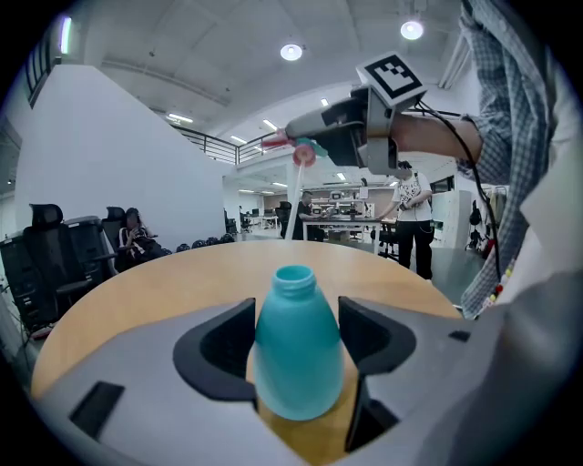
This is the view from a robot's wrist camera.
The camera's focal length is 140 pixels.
**Question:** distance from camera to the upright spray bottle located at [298, 350]?
**Answer:** approximately 2.4 in

**Question:** Work out how far the spot at pixel [299, 353] is from the camera's viewpoint.
**Answer:** approximately 2.4 in

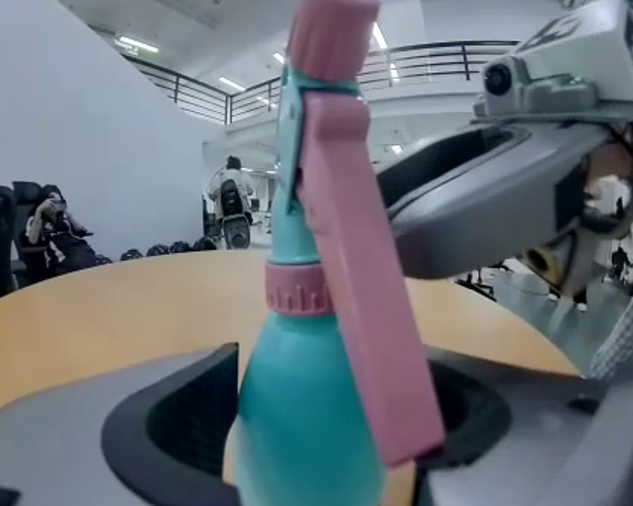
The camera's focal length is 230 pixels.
**Question:** distance from camera to the spot at pixel [432, 334]?
**Answer:** approximately 11.2 in

**Question:** Work out how far the spot at pixel [232, 246] is from the camera's viewpoint.
**Answer:** approximately 97.4 in

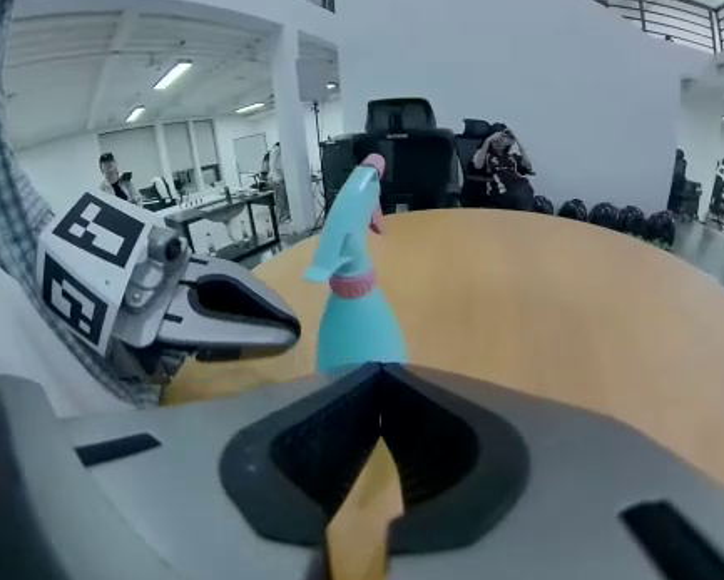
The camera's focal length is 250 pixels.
**Question:** distance from camera to the spot at pixel [158, 361]?
**Answer:** approximately 6.1 in

**Question:** Work out how far the bottle located at [353, 308] is from the camera's viewpoint.
**Answer:** approximately 6.1 in

